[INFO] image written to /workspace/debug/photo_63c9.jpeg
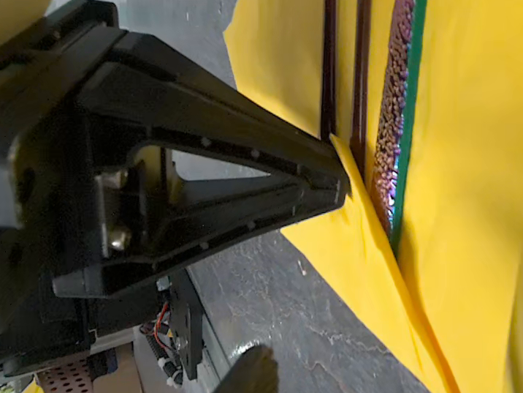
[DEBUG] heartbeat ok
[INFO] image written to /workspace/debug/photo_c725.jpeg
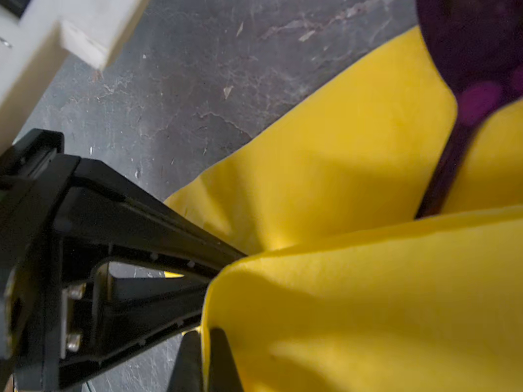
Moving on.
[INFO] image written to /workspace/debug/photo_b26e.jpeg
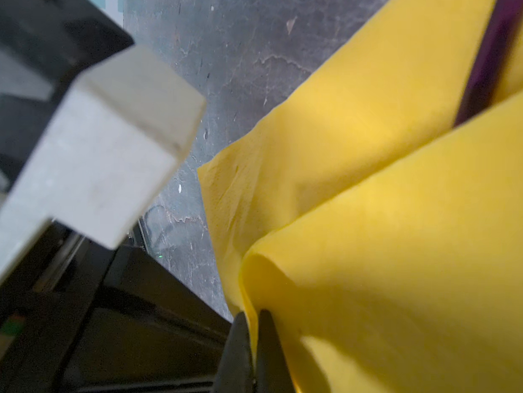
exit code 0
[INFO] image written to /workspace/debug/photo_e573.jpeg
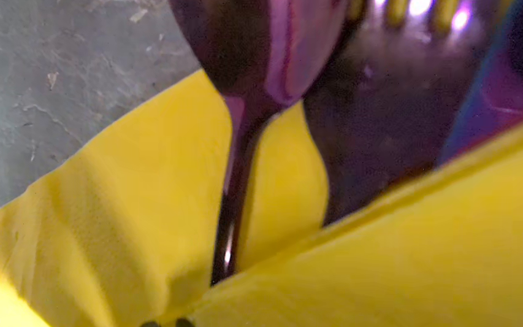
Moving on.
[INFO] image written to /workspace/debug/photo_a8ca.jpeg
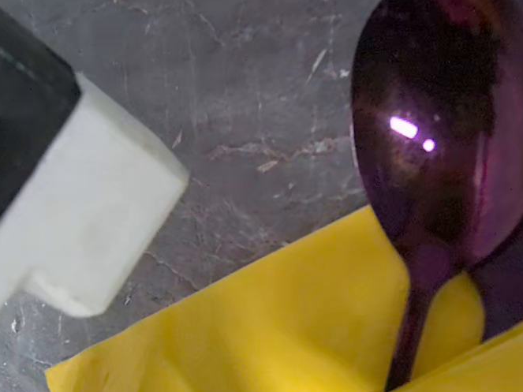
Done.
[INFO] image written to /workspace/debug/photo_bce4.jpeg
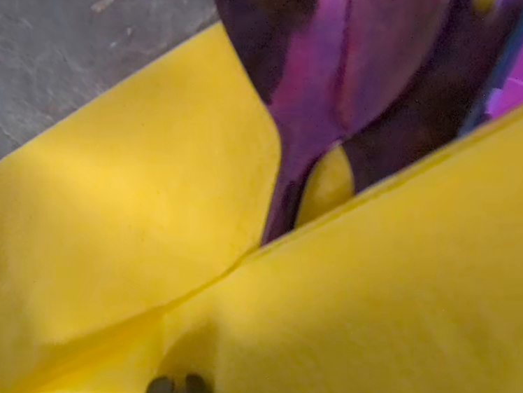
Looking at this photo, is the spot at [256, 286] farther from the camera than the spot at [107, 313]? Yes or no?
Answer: No
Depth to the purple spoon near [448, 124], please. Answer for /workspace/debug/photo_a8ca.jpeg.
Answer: 10.2 centimetres
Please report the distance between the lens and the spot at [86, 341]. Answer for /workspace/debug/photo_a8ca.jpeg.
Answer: 18.5 centimetres
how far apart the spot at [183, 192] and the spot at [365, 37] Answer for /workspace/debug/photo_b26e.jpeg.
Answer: 18.6 centimetres
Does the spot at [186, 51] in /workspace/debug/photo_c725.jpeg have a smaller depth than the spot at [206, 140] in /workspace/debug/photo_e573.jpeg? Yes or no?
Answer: No
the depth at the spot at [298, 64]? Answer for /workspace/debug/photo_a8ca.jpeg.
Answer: 14.0 centimetres
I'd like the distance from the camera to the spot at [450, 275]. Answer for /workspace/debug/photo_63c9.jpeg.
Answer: 13.1 centimetres
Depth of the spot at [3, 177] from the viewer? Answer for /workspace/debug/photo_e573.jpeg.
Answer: 14.2 centimetres
